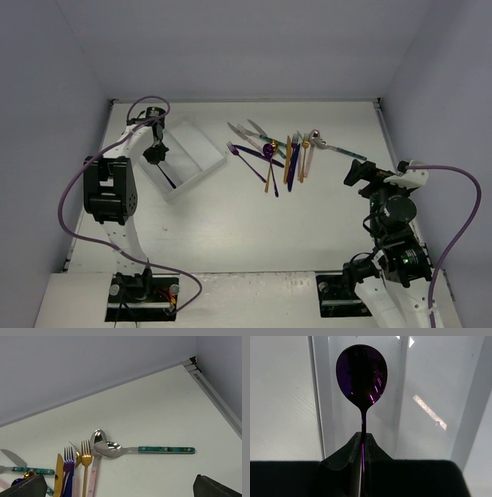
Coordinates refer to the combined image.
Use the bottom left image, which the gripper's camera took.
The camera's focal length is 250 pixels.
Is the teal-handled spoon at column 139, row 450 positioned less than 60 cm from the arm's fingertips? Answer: yep
